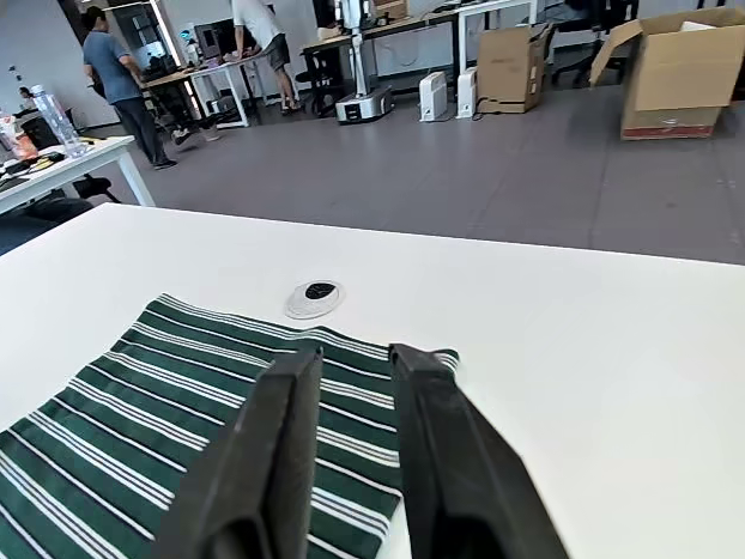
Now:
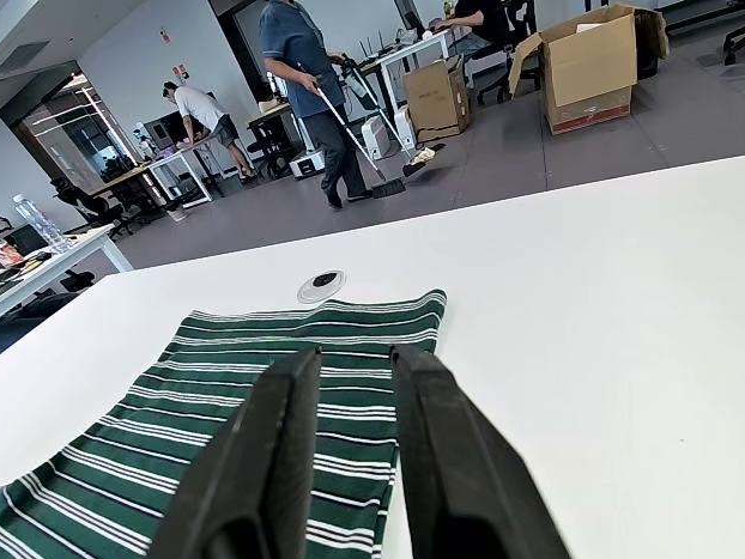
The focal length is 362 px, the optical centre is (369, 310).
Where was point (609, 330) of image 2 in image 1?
[637, 510]
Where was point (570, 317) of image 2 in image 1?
[593, 468]
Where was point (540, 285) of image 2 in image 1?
[567, 401]
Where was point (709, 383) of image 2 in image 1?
out of view
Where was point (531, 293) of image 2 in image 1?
[552, 409]
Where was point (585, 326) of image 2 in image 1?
[608, 489]
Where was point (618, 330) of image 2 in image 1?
[649, 514]
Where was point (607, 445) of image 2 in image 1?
out of view
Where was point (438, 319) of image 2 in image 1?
hidden
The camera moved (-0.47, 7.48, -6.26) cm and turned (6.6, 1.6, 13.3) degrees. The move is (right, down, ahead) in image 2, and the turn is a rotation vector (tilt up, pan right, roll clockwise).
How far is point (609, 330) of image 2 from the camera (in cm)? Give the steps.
Same point in image 1: (637, 510)
Lens distortion: small
With the camera's turn undone = (637, 510) rotated by (-6.6, -1.6, -13.3) degrees = (683, 492)
Shift in y = 492 - 330 = 162 px
Pixels from centre = 492 - 310 = 182 px
Depth = (focal length * move down - pixels from centre * move ahead) / shift = (362 * 7.48 - 182 * (-6.26)) / 162 = (2707.76 - (-1139.32)) / 162 = 3847.08 / 162 = 23.7 cm
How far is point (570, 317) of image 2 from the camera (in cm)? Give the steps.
Same point in image 1: (593, 468)
Lens distortion: small
With the camera's turn undone = (593, 468) rotated by (-6.6, -1.6, -13.3) degrees = (626, 459)
Shift in y = 459 - 317 = 142 px
Pixels from centre = 459 - 310 = 149 px
Depth = (focal length * move down - pixels from centre * move ahead) / shift = (362 * 7.48 - 149 * (-6.26)) / 142 = (2707.76 - (-932.74)) / 142 = 3640.5 / 142 = 25.6 cm
